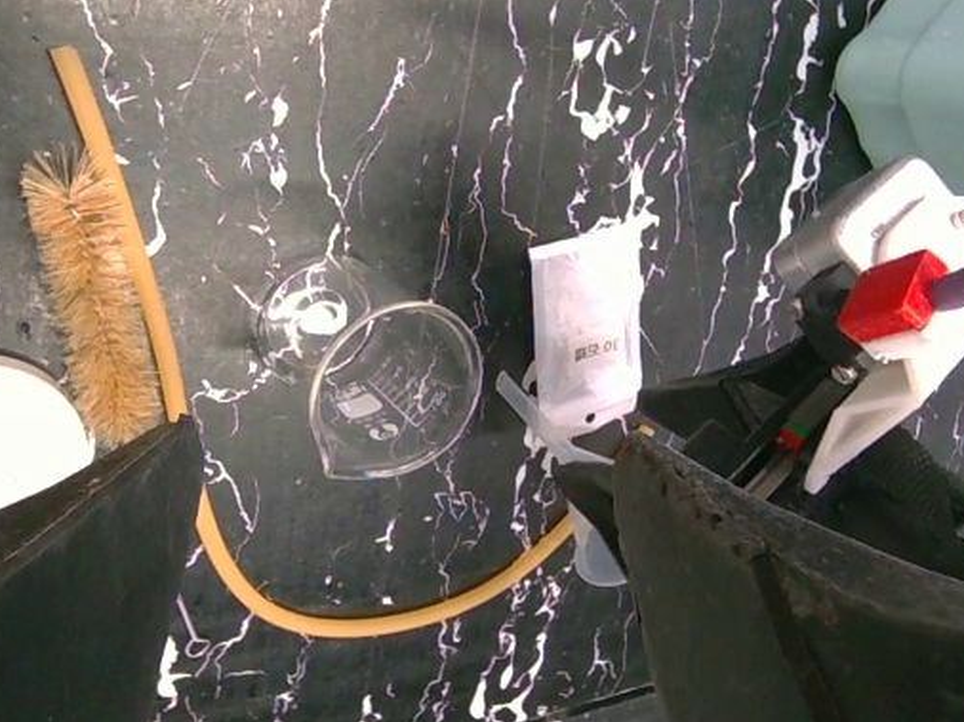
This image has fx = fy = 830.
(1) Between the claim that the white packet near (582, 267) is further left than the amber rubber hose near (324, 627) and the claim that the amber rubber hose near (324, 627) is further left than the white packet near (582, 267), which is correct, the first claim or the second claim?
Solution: The second claim.
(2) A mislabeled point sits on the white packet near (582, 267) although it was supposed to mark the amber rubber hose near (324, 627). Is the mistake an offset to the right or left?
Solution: Right.
